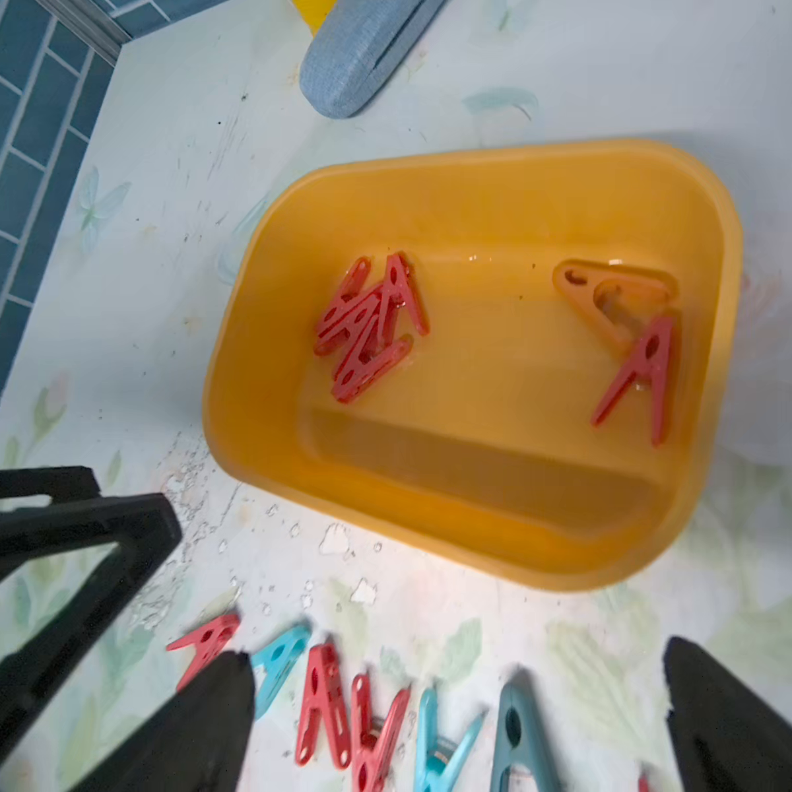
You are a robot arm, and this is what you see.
Q1. How far in the gripper's pointing direction does the red peg at (371, 746) lie beyond the fingertips? (in cm) Number only.
A1. 6.9

Q2. How much does the wrist need to advance for the fingertips to be even with the red clothespin at (208, 639)? (in cm) Number only.
A2. 12.8

Q3. how far sideways is the red clothespin at (208, 639) from the tool tip
(in cm) Number only. Positive means right.
A3. -15.1

Q4. how far left right up down to get on the dark teal clothespin at (521, 735)
(in cm) Number only. Count right and up as positive.
A4. [3.3, -12.4]

Q5. To line the hand up with the red peg at (371, 746), how far left or right, and how far up or down? (in cm) Number only. Count right and up as positive.
A5. [-3.9, -15.7]

Q6. I need the approach-axis distance from the fingertips to the dark teal clothespin at (521, 735). (in cm) Number only.
A6. 5.6

